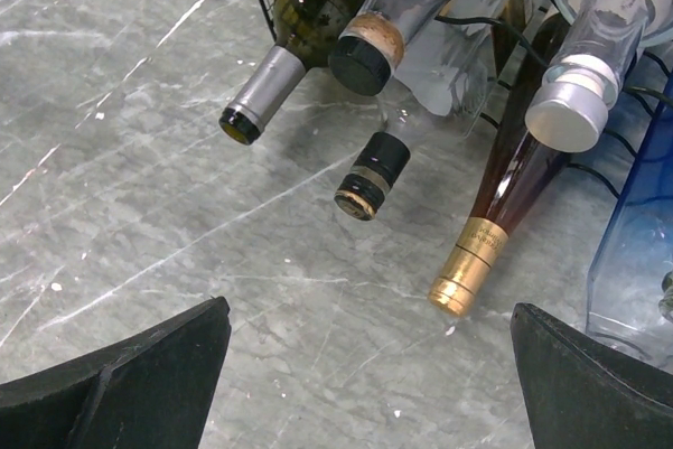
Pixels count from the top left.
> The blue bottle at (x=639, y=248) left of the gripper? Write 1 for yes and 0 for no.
0
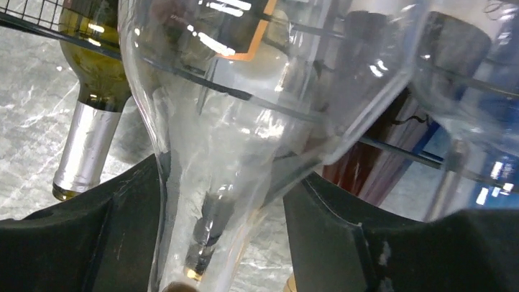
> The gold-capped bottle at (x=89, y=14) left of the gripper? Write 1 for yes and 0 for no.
1
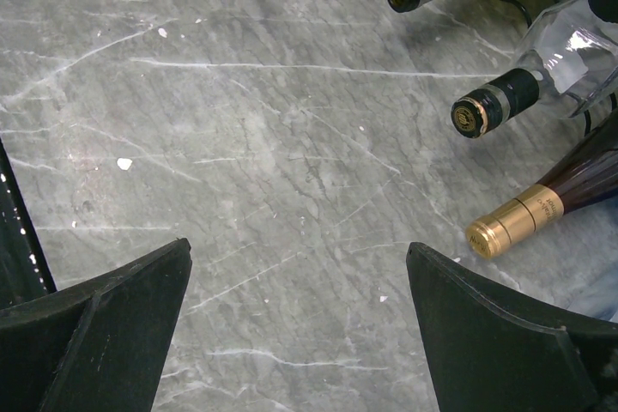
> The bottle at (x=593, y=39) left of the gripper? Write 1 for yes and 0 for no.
0
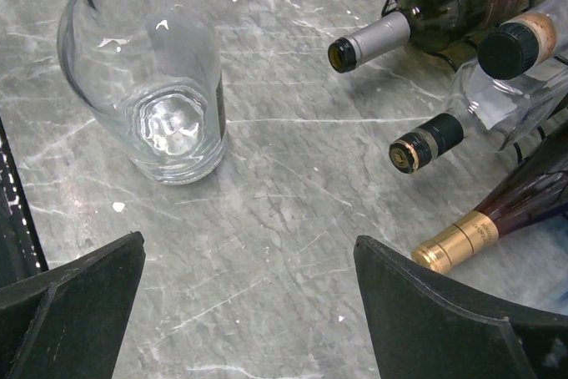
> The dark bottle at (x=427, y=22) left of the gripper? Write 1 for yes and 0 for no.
0
